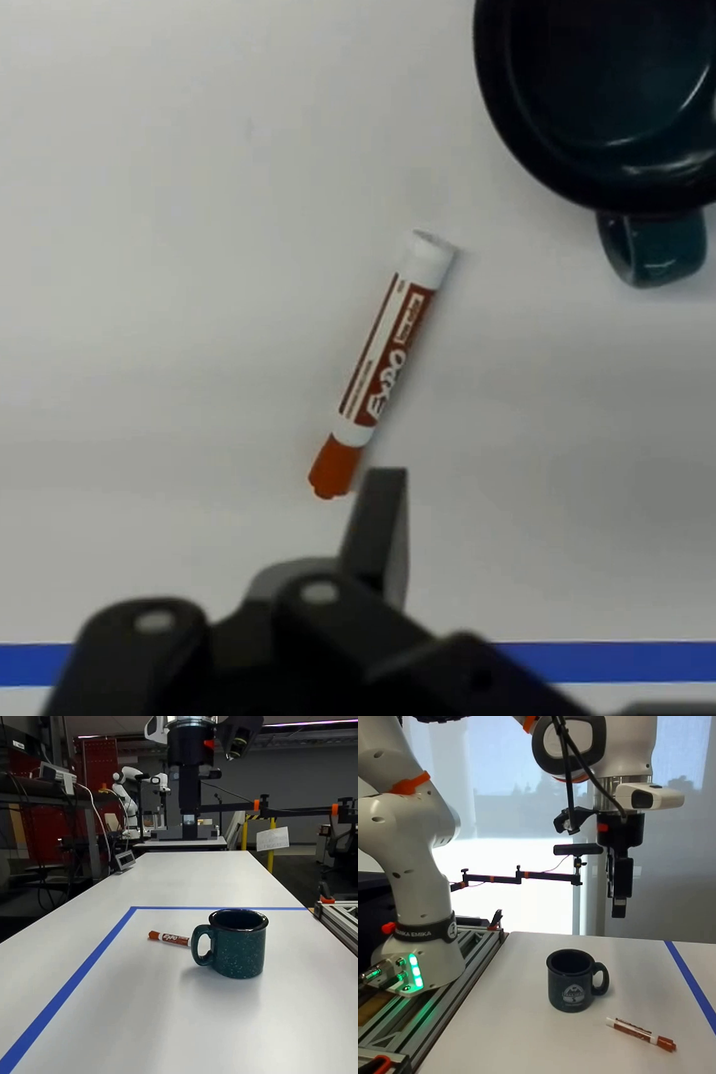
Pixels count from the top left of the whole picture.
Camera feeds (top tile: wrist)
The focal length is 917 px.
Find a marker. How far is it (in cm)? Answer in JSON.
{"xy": [382, 366], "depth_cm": 36.8}
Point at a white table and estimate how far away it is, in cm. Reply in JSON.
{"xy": [109, 260], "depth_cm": 36.1}
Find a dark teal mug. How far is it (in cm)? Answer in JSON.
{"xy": [633, 85], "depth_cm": 33.3}
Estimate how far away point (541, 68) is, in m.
0.325
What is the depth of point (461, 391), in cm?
39.0
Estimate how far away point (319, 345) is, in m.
0.379
